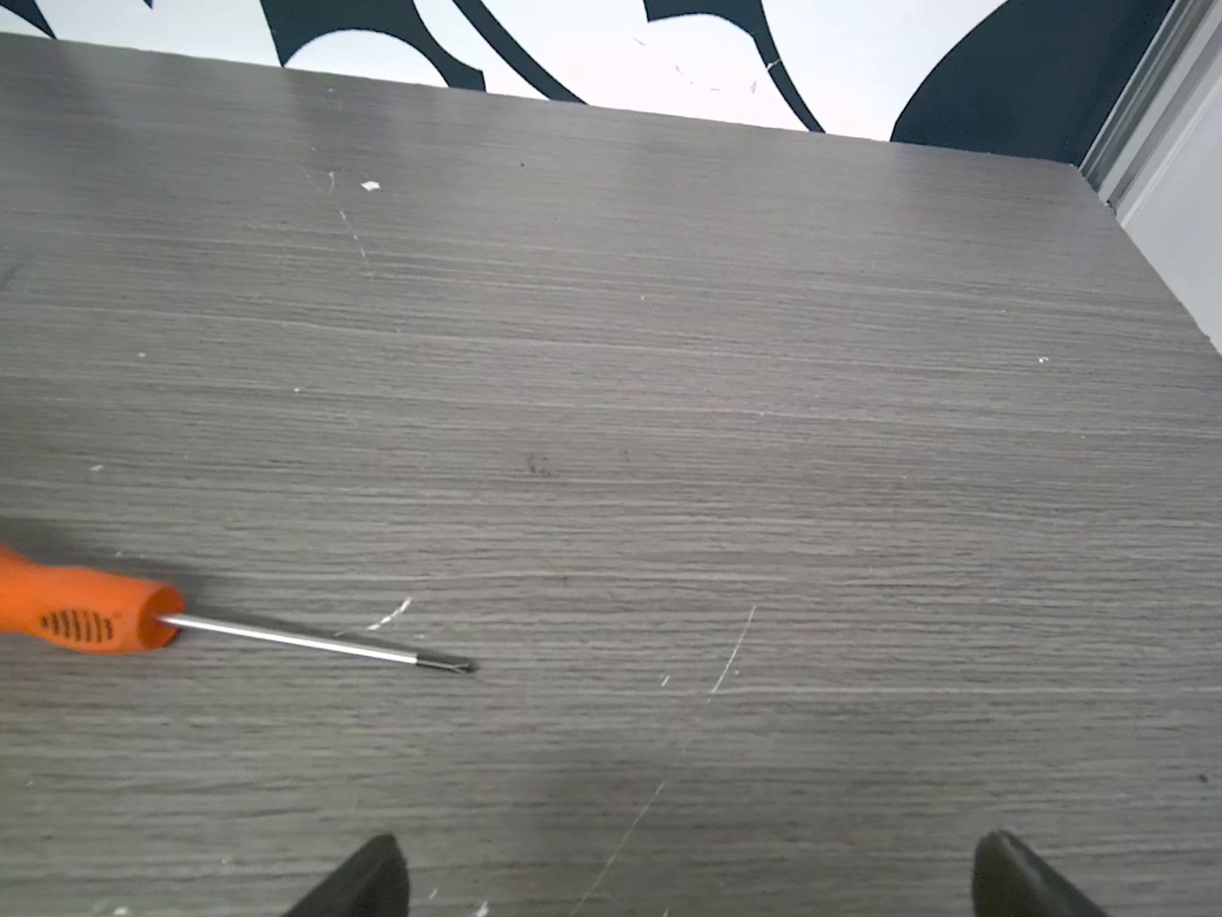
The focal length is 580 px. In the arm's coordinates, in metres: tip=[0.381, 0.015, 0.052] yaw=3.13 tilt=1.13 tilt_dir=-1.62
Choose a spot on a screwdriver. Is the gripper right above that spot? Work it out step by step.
Screwdriver: pixel (22, 601)
Going straight down, the gripper lands at: (678, 896)
Gap right in the picture ≈ -0.153 m
Gap up in the picture ≈ 0.052 m
Picture right, in the arm's axes = (cos(yaw), sin(yaw)) = (cos(3.13), sin(3.13)) = (-1.000, 0.012)
Picture up, in the arm's axes = (-sin(yaw), cos(yaw)) = (-0.012, -1.000)
Move = gap right × picture right + gap up × picture up = -0.153 × (-1.000, 0.012) + 0.052 × (-0.012, -1.000) = (0.152, -0.054) m
Goal = tip + move = (0.381, 0.015) + (0.152, -0.054) = (0.533, -0.039) m
Length of the move = √(0.152² + (-0.054)²) = 0.161 m
Lined up (within 0.02 m)? 0.161 ≥ 0.02, so no
